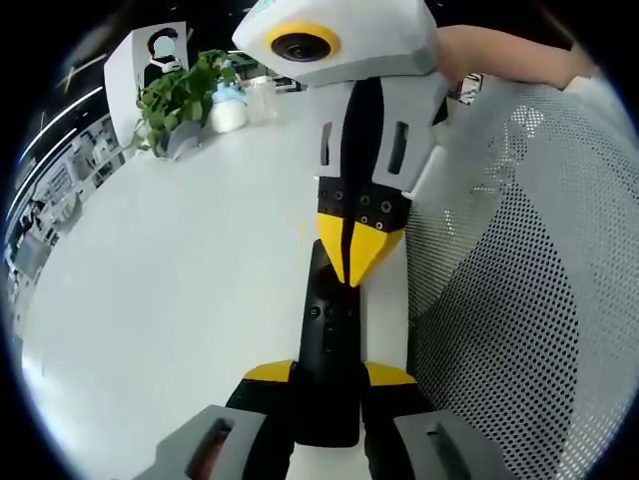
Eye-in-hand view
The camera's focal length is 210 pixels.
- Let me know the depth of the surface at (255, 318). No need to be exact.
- About 15 cm
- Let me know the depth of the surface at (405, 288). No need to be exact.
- About 16 cm
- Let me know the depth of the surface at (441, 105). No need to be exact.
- About 7 cm
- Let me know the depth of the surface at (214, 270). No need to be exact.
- About 18 cm
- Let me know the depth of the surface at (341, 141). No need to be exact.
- About 10 cm
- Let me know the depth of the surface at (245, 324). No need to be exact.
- About 15 cm
